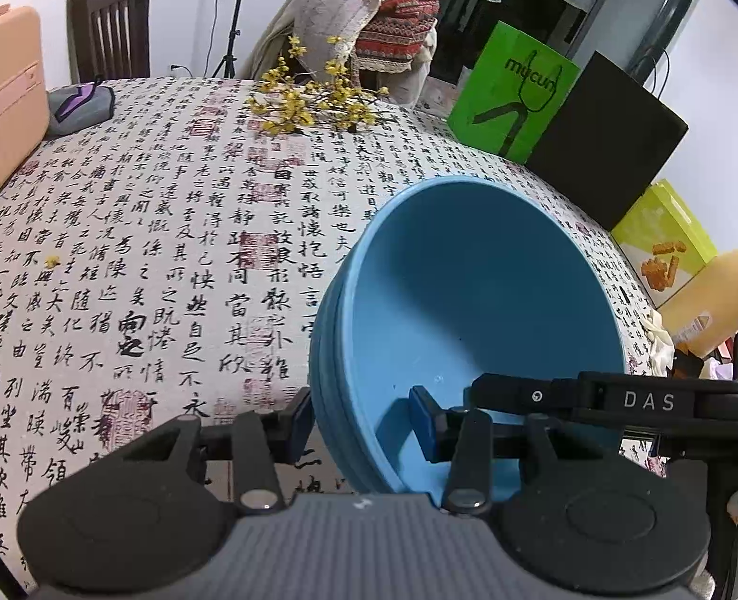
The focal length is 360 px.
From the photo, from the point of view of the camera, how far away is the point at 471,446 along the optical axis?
81 millimetres

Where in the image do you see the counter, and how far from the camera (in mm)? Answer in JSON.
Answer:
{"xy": [176, 238], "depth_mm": 314}

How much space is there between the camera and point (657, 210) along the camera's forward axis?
55.5 cm

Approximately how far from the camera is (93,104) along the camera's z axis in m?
0.391

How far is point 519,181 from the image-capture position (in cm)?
64.3

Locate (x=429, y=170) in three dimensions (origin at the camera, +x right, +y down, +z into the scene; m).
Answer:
(0.097, -0.207, 0.539)

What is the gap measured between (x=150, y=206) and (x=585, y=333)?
16.11 inches

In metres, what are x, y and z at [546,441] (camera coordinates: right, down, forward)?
(0.046, 0.037, 0.079)

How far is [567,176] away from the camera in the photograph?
2.200 feet

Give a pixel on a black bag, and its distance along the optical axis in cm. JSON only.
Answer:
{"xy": [610, 140], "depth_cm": 56.5}

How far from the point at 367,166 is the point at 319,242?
184 mm

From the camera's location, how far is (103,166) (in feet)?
1.120

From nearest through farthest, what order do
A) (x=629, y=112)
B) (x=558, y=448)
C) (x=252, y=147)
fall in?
(x=558, y=448)
(x=252, y=147)
(x=629, y=112)

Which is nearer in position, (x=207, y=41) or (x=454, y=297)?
(x=454, y=297)

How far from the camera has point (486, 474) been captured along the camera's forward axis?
0.221ft

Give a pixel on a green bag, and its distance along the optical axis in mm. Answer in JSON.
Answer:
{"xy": [509, 92], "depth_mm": 564}

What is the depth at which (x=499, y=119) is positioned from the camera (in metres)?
0.618

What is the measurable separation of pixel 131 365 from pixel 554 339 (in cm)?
29.6

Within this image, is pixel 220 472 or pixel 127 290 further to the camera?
pixel 127 290
